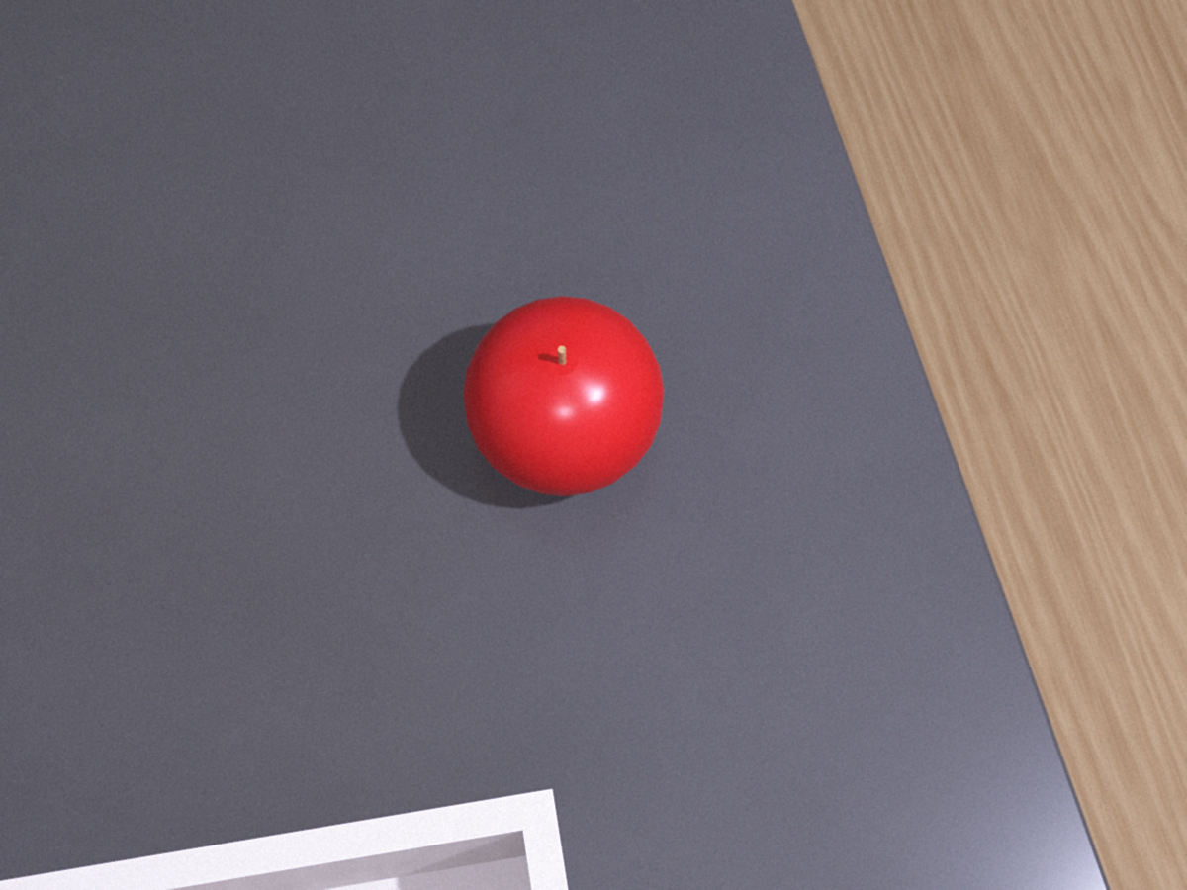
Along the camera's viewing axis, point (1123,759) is 1268 millimeters out.
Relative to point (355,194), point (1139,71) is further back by 827 millimeters.
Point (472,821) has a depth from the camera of 489 millimeters.
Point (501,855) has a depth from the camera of 544 millimeters.
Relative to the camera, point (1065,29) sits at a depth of 1483 millimeters.
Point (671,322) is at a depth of 624 millimeters.
